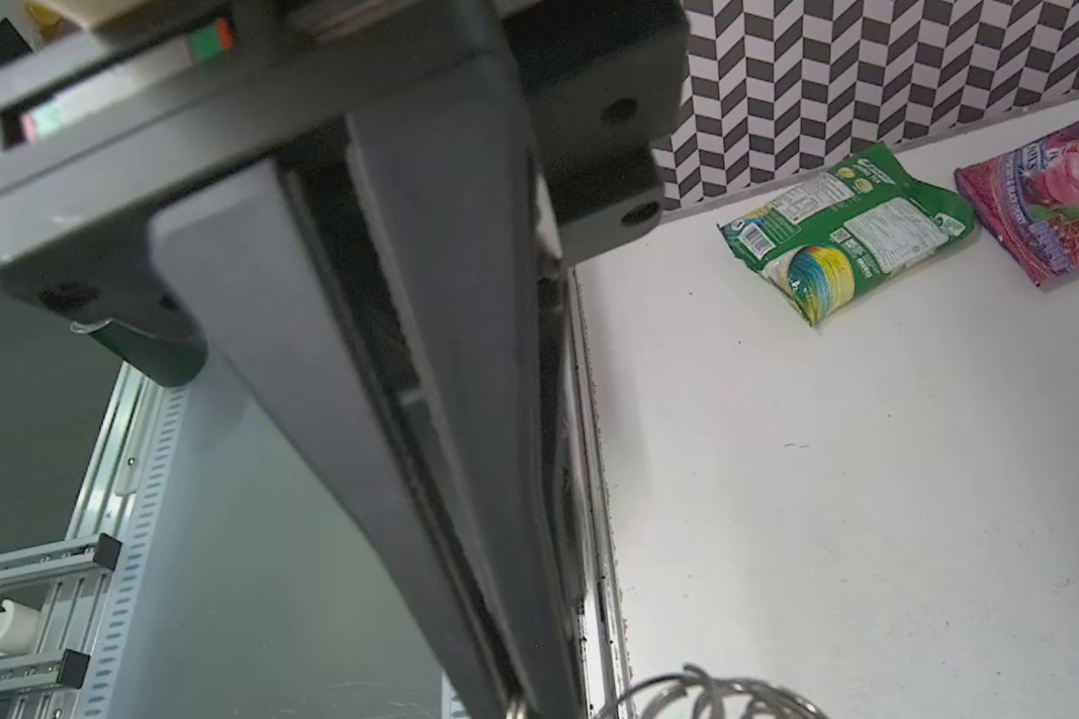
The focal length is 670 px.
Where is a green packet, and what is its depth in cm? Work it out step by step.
Pixel: (842, 231)
Edge pixels: (765, 278), (925, 182)
Span in pixels = sqrt((925 - 765)^2 + (278 - 182)^2) = 187 px
Physical span ≈ 15.4 cm
Distance = focal length * physical span / span in pixels = 670 * 15.4 / 187 = 55.2 cm
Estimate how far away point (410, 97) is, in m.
0.082
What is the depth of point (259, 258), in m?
0.086
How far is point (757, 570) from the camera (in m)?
0.480
